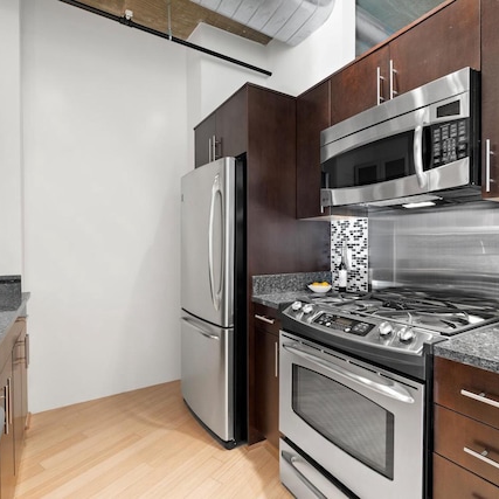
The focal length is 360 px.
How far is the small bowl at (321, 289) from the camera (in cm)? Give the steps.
Opposite edges: (307, 287), (331, 287)
Real size ≈ 15.7 cm
Apparent size = 331 - 307 = 24 px
Distance = focal length * real size / apparent size = 360 * 15.7 / 24 = 235.5 cm
